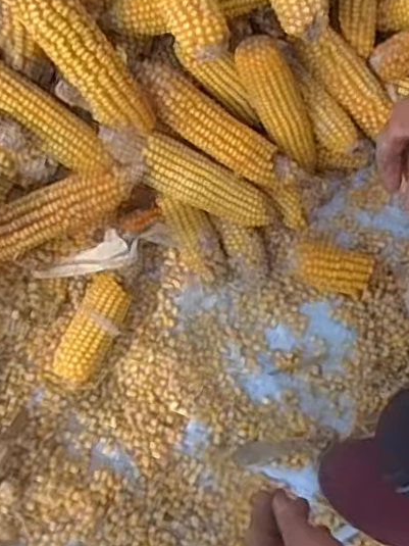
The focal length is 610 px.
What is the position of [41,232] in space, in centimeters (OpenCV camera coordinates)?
(-15.2, -4.1, 58.7)

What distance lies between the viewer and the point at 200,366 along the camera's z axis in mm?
693

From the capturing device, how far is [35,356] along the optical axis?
0.681 m

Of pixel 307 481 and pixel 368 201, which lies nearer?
pixel 307 481

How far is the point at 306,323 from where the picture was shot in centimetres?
70.3

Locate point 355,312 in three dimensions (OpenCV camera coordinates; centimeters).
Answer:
(17.6, 4.4, 70.1)

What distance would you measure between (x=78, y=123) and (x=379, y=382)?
1.395 ft

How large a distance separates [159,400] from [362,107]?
0.396 meters

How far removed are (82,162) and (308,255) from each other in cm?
25.8

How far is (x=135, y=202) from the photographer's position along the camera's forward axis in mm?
685

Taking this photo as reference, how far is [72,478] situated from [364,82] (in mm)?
521

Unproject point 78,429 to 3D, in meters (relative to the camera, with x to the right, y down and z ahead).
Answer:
(-0.131, 0.161, 0.673)

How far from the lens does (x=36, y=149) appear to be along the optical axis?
60.1cm

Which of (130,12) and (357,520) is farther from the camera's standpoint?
(357,520)

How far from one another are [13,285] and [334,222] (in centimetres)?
36.6

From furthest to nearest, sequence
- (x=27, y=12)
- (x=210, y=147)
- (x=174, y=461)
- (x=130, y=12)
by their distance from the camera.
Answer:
(x=174, y=461), (x=210, y=147), (x=130, y=12), (x=27, y=12)

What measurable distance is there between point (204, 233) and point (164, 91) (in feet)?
0.548

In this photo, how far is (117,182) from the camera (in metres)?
0.586

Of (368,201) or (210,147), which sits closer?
(210,147)

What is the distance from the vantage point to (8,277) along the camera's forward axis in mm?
653

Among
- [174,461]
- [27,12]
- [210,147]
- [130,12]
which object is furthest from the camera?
[174,461]

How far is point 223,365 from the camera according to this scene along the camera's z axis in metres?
0.695

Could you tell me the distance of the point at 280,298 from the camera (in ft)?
2.298
